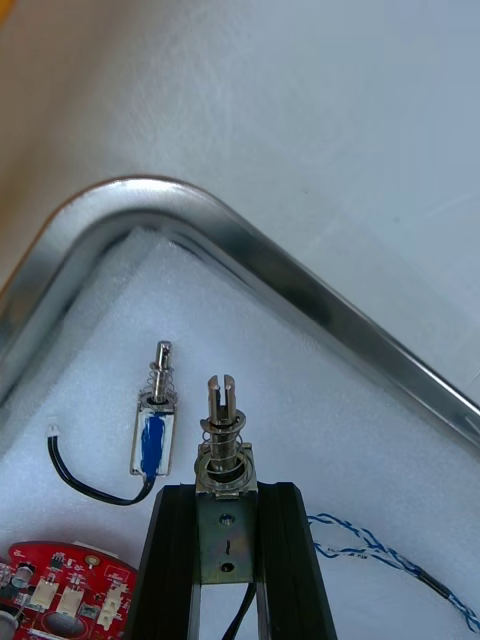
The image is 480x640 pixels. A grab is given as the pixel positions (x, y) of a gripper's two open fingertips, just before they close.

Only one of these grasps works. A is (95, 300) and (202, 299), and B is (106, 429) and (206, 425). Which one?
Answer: B

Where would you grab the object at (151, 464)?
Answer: [[109, 427], [203, 429]]

